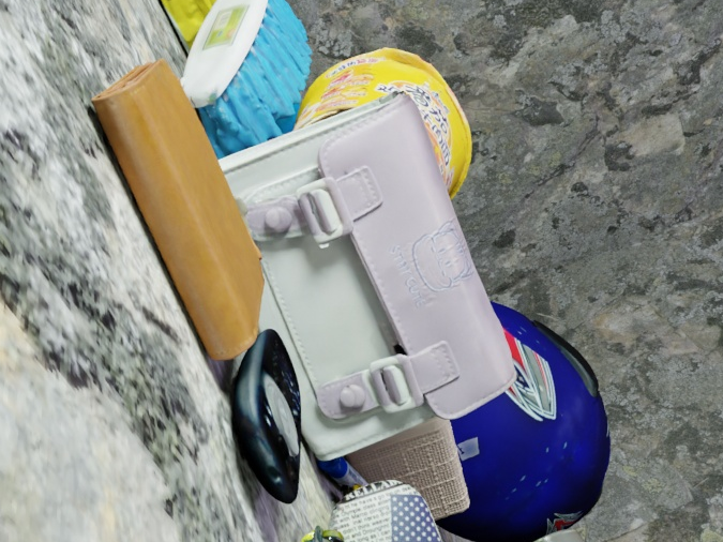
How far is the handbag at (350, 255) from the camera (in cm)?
62.0
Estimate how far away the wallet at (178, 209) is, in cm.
47.6
